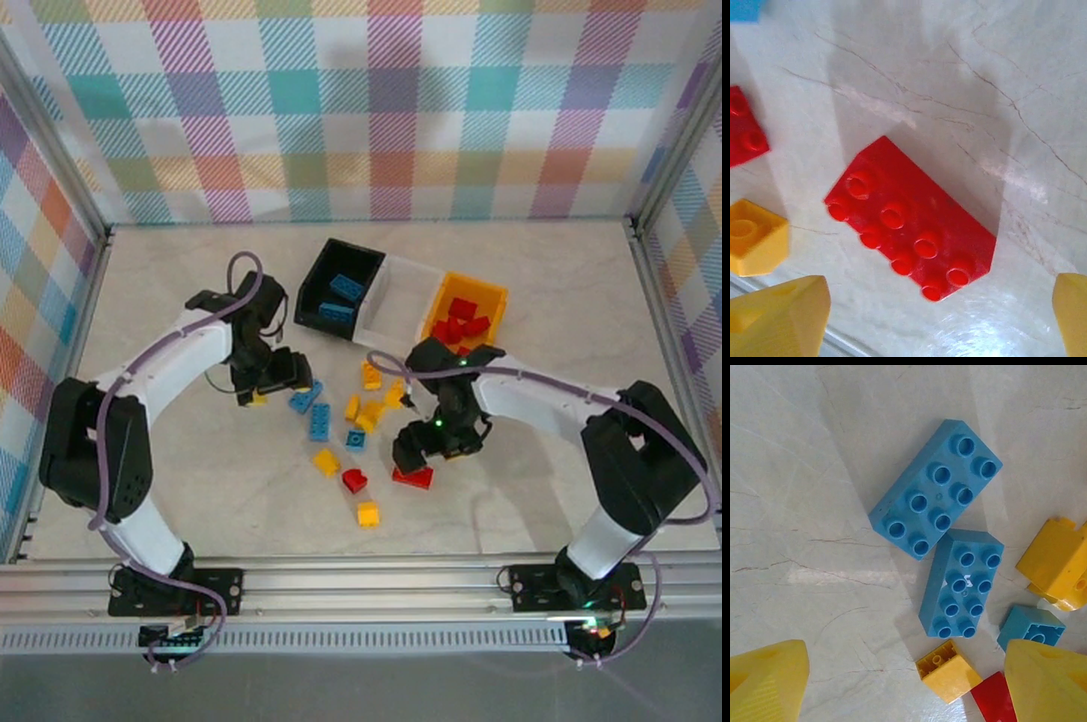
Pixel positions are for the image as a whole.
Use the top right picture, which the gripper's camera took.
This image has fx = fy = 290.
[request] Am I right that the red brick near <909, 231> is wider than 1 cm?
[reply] Yes
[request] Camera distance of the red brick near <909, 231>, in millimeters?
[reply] 108 mm
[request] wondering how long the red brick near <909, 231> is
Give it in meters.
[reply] 0.061 m
